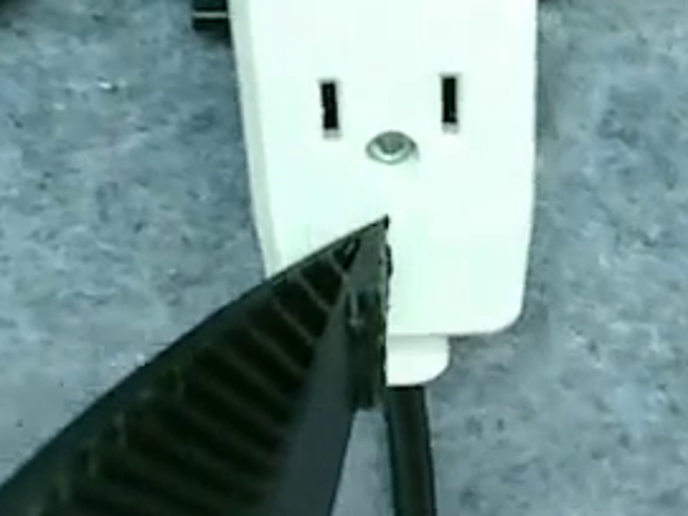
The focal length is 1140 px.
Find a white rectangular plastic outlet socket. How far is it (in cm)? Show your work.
Position in the image: (384, 90)
Endpoints: (242, 128), (534, 128)
Size in the image = 534 - 242 = 292 px
True size ≈ 3.0 cm
Depth = focal length · true size / size in the image = 1140 · 3.0 / 292 = 11.7 cm
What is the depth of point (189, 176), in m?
0.13
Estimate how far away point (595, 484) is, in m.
0.15
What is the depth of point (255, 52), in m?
0.11
